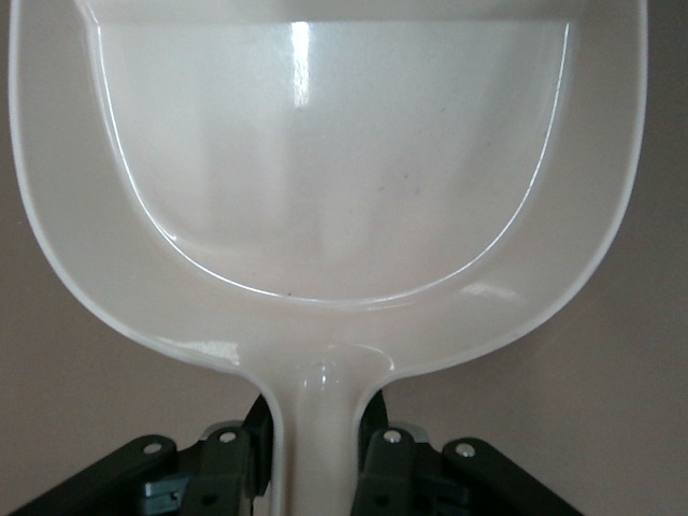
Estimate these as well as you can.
### For this image, determine the depth of pixel (440,210).
(A) 69.5 centimeters (B) 19.5 centimeters (C) 36.8 centimeters
B

### For this image, determine the depth of pixel (95,152).
(A) 18.4 centimeters (B) 31.5 centimeters
A

### For this image, determine the depth of pixel (527,235).
(A) 12.4 centimeters (B) 18.5 centimeters
B

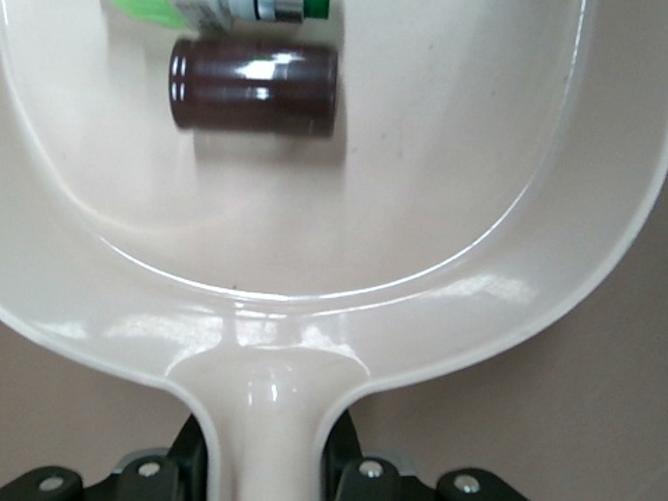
### For this image, determine the depth of pixel (270,88).
(A) 19.0 centimeters (B) 11.6 centimeters
A

### For this image, determine the depth of pixel (455,228).
(A) 11.9 centimeters (B) 21.2 centimeters
B

### For this image, determine the depth of pixel (266,165).
(A) 42.8 centimeters (B) 21.7 centimeters
B

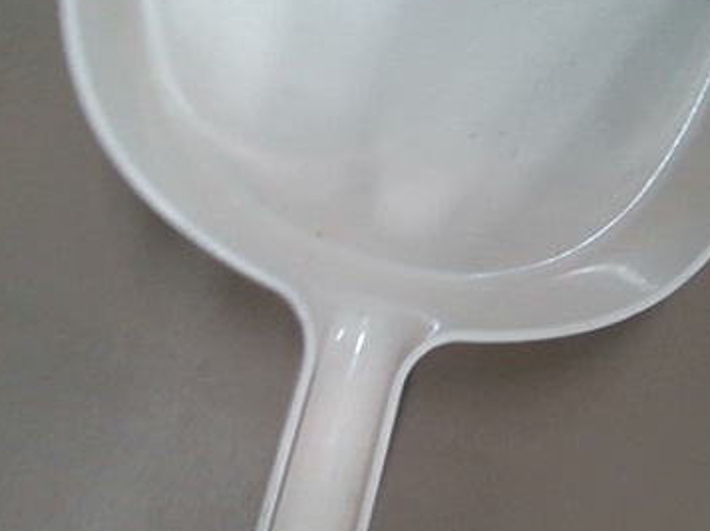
### For this image, determine the depth of pixel (243,80).
(A) 15.4 centimeters (B) 46.9 centimeters (C) 26.9 centimeters (D) 8.8 centimeters
C

### For this image, determine the depth of pixel (464,130).
(A) 12.7 centimeters (B) 27.3 centimeters
B

### For this image, determine the depth of pixel (146,152).
(A) 90.5 centimeters (B) 23.8 centimeters (C) 46.4 centimeters
B

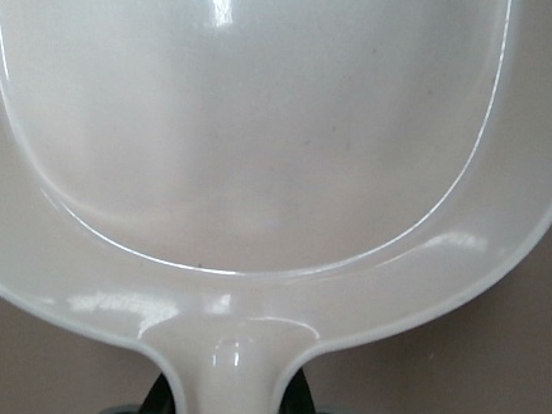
### For this image, determine the depth of pixel (325,133).
(A) 93.3 centimeters (B) 44.4 centimeters (C) 21.1 centimeters
C

### For this image, determine the depth of pixel (402,26).
(A) 20.8 centimeters (B) 4.6 centimeters (C) 9.8 centimeters (D) 2.2 centimeters
A

### For this image, determine the depth of pixel (226,126).
(A) 42.3 centimeters (B) 21.1 centimeters (C) 10.6 centimeters
B

